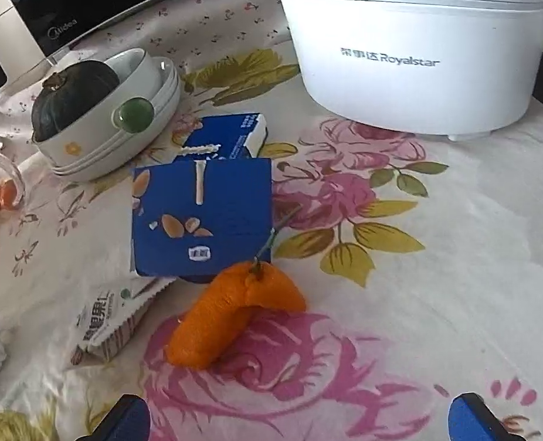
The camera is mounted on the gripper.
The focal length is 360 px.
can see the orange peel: yes
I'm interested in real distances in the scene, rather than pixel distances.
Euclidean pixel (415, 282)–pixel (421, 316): 21 mm
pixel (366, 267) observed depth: 199 mm
